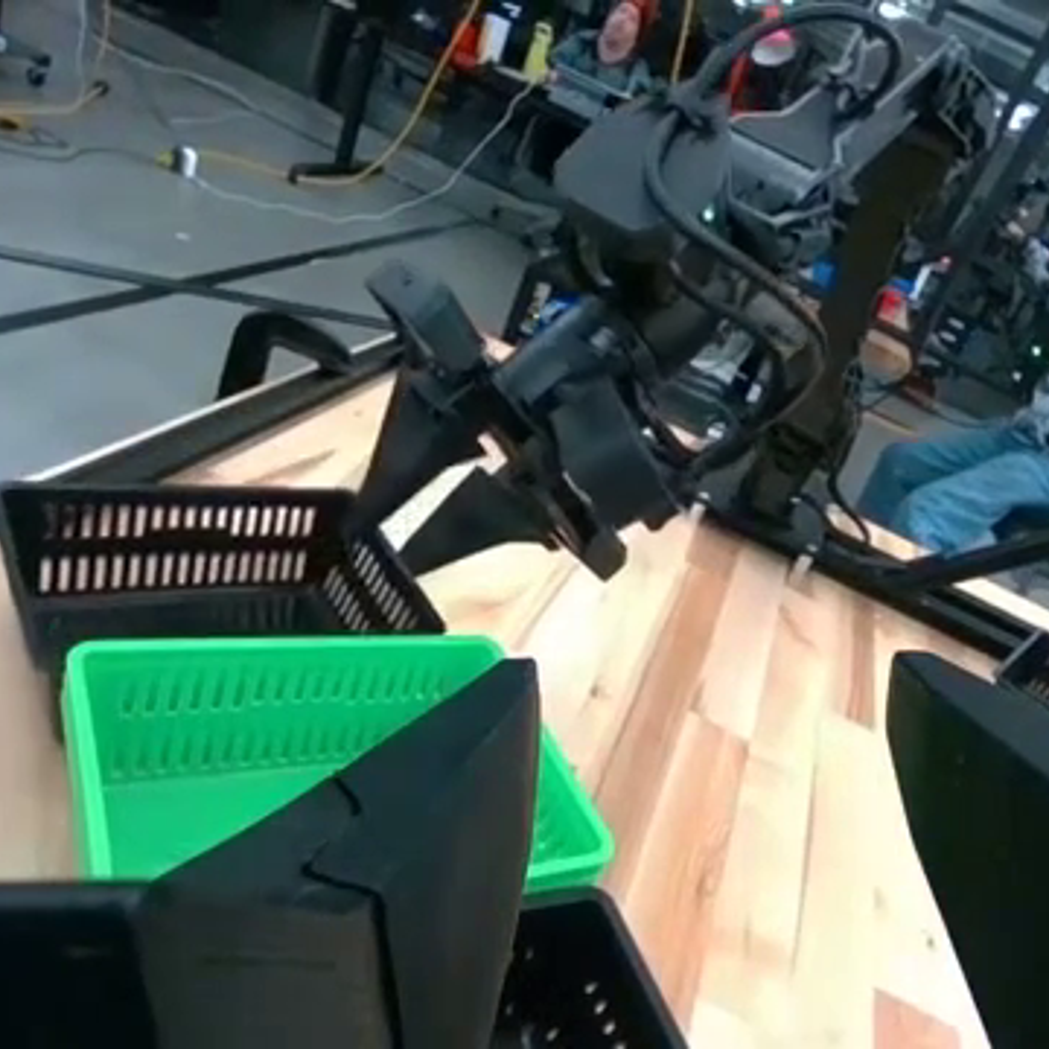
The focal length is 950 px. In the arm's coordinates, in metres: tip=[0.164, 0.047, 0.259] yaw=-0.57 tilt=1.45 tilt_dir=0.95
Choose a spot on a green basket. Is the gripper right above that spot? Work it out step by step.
Green basket: pixel (211, 724)
Going straight down, the gripper lands: below the image
Error right in the image: about -0.084 m
Error up in the image: about 0.173 m
Image right, in the arm's axes = (cos(yaw), sin(yaw)) = (cos(-0.57), sin(-0.57)) = (0.842, -0.540)
Image up, in the arm's axes = (-sin(yaw), cos(yaw)) = (0.540, 0.842)
Move = error right * image right + error up * image up = -0.084 * (0.842, -0.540) + 0.173 * (0.540, 0.842) = (0.023, 0.191) m
Target = tip + move = (0.164, 0.047) + (0.023, 0.191) = (0.187, 0.238) m
Distance to move = sqrt(0.023^2 + 0.191^2) = 0.192 m
Lined up (within 0.02 m)? 0.192 >= 0.02, so no
